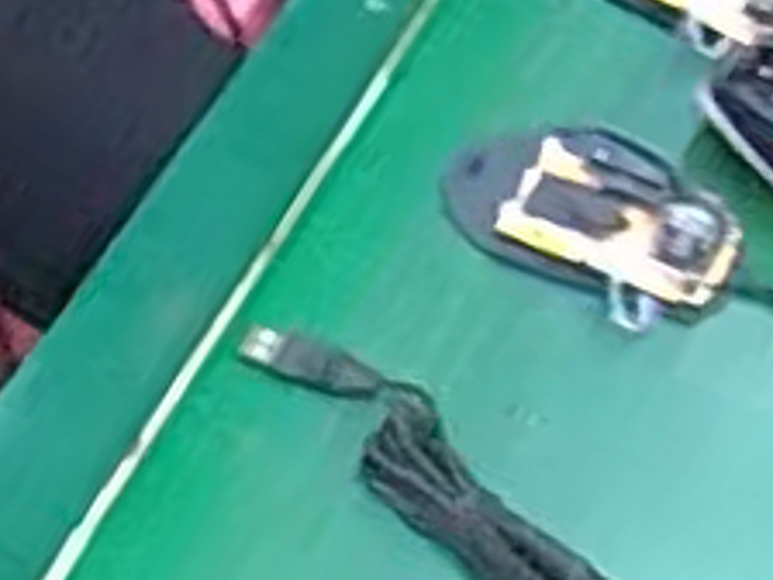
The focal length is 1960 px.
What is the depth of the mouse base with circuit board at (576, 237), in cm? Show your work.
Edges: (472, 150), (729, 289)
Real span ≈ 10.5 cm
Span in pixels = √((729 - 472)² + (289 - 150)²) = 292 px
Depth = focal length × real span / span in pixels = 1960 × 10.5 / 292 = 70.5 cm
